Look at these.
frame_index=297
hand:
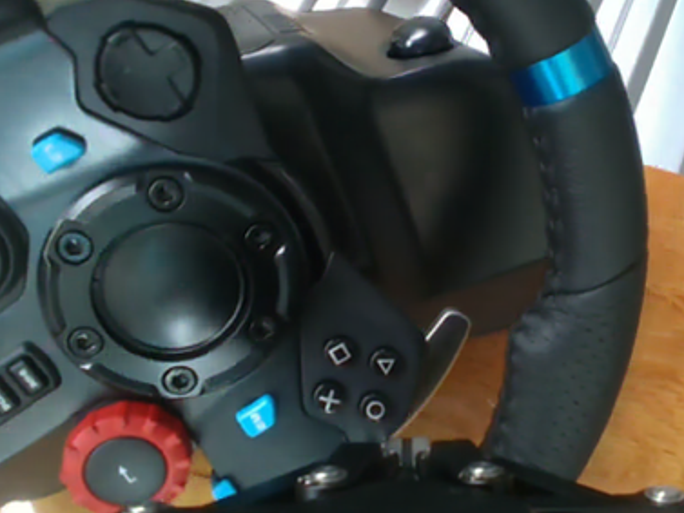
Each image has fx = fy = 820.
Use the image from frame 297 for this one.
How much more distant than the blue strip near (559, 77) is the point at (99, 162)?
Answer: 1.2 inches
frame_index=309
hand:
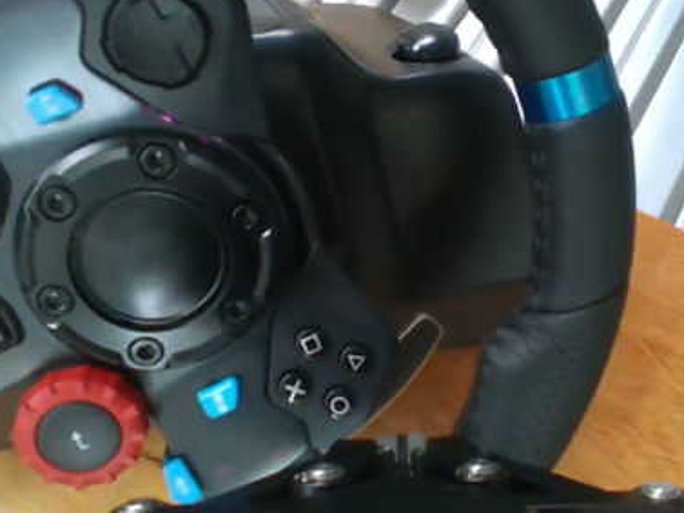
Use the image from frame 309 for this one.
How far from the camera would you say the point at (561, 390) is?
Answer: 8.9 inches
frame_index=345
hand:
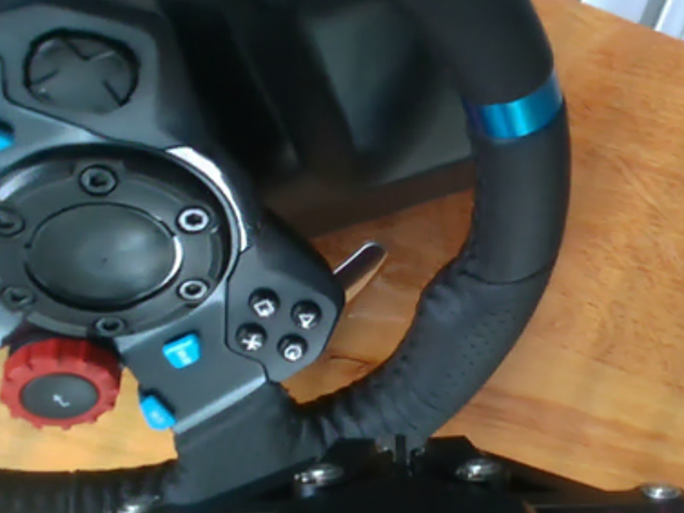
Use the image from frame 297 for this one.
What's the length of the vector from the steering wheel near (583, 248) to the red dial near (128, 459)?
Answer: 5.4 inches
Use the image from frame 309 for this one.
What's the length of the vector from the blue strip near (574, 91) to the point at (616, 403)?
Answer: 8.8 inches
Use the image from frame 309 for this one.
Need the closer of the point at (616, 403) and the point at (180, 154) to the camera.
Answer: The point at (180, 154)
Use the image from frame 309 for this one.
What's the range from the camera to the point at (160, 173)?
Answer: 8.6 inches
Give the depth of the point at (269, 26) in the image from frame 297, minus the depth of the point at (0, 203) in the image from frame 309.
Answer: 3.5 inches
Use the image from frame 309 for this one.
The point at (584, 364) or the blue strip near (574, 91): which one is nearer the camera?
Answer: The blue strip near (574, 91)
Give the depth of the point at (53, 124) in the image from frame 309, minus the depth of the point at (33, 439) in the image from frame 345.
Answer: -7.5 inches
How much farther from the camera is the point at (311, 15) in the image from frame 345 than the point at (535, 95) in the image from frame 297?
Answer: 3.0 inches
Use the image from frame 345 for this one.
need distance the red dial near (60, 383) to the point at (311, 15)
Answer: 5.6 inches
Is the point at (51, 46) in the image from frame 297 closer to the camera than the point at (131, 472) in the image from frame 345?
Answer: Yes
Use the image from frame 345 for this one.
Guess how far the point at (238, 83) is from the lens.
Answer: 11.3 inches
